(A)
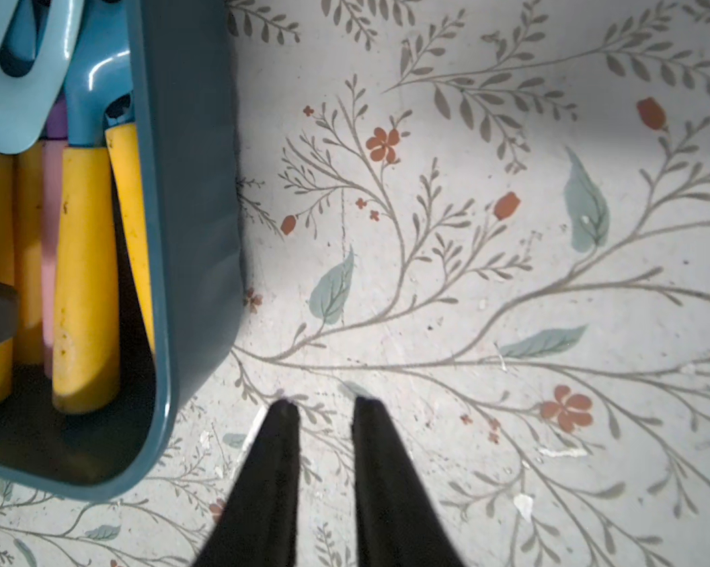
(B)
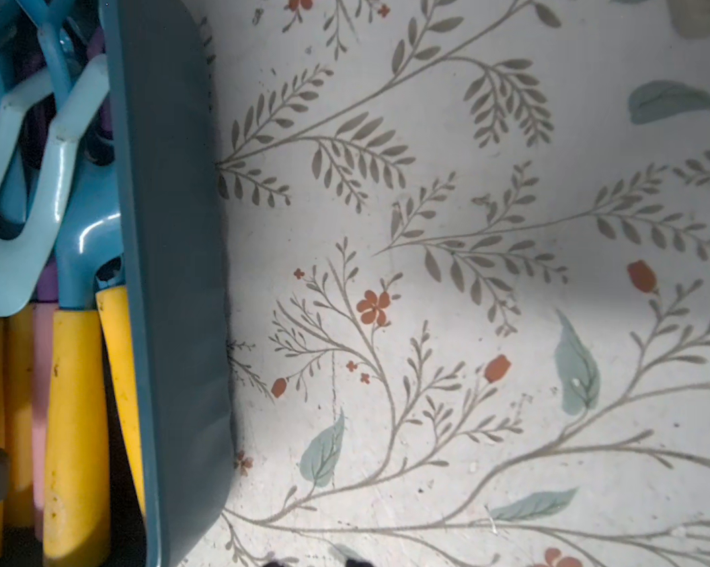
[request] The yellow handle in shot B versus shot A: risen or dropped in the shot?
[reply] dropped
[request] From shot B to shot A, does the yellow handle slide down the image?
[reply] no
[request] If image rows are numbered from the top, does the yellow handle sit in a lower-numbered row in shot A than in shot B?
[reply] yes
